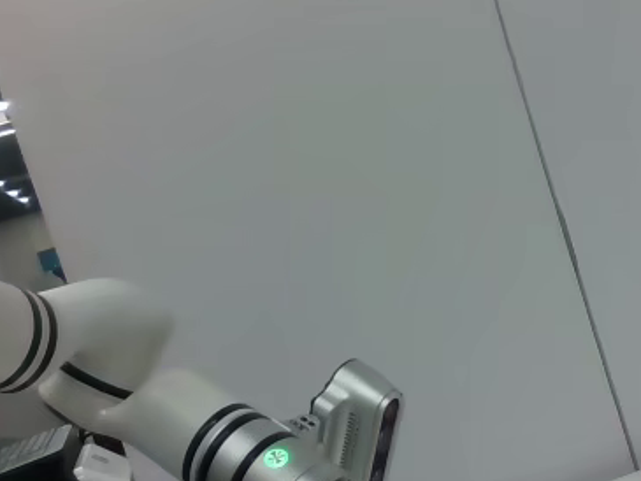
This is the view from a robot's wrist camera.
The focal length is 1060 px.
**Find the distance between pixel x=197, y=30 and the camera.
(A) 59 inches
(B) 34 inches
(C) 19 inches
(D) 11 inches**
B

**Find the distance between pixel x=345, y=441 and the camera.
(A) 24 inches
(B) 47 inches**
A

**Find the distance between pixel x=118, y=107 and the camera.
(A) 18 inches
(B) 33 inches
(C) 59 inches**
B

**Find the distance between pixel x=313, y=227 and the camera.
(A) 20 inches
(B) 34 inches**
B

